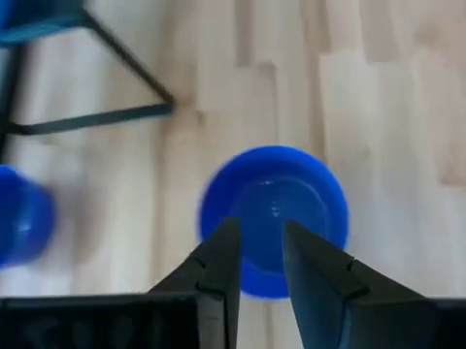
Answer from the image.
Q: how much to nudge the hand left or right for the blue bowl located at (1, 219)
Give it in centimetres. Reply in plain English.
A: My estimate is 29.8 cm to the left.
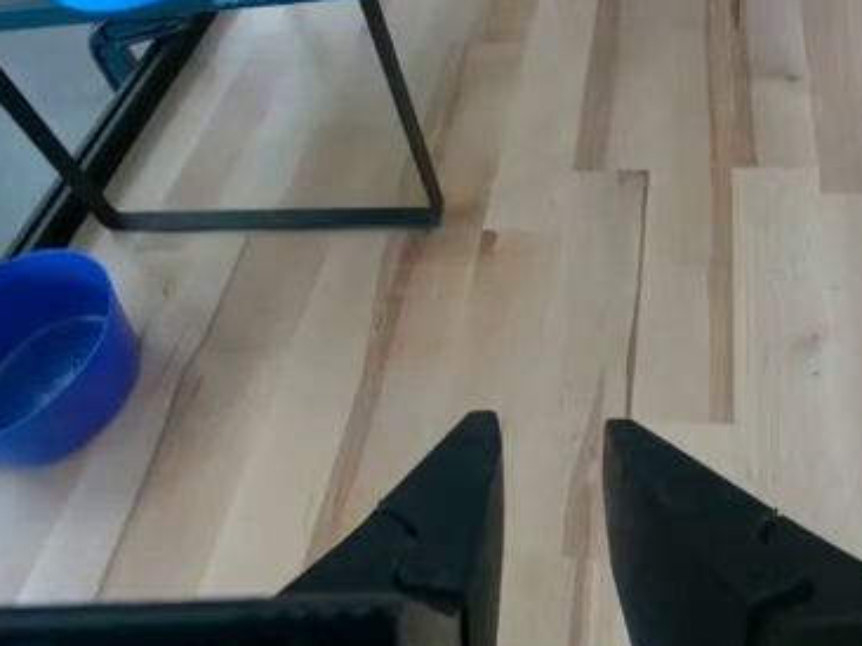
Q: how much to nudge the hand left or right for the blue bowl located at (15, 371)
Give it in centimetres. Reply in plain English.
A: My estimate is 27.3 cm to the left.
